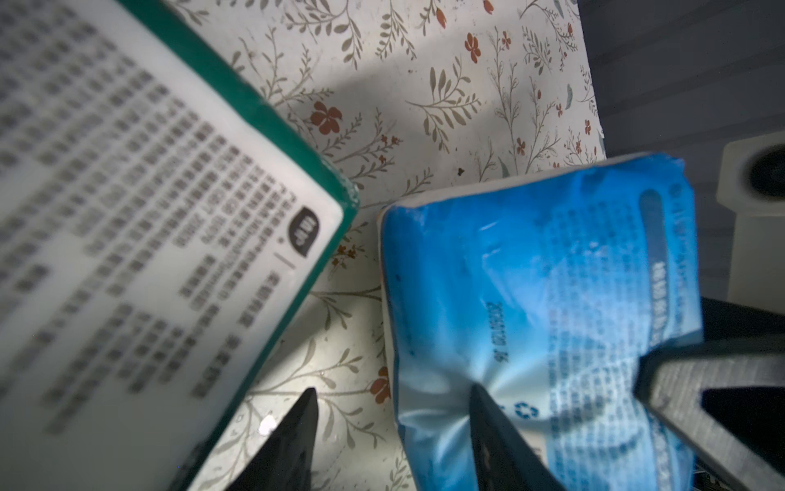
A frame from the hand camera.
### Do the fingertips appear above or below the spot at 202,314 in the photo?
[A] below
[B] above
[A]

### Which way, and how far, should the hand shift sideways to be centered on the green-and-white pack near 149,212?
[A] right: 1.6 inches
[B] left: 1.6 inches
[B]

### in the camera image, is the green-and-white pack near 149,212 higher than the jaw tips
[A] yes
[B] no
[A]

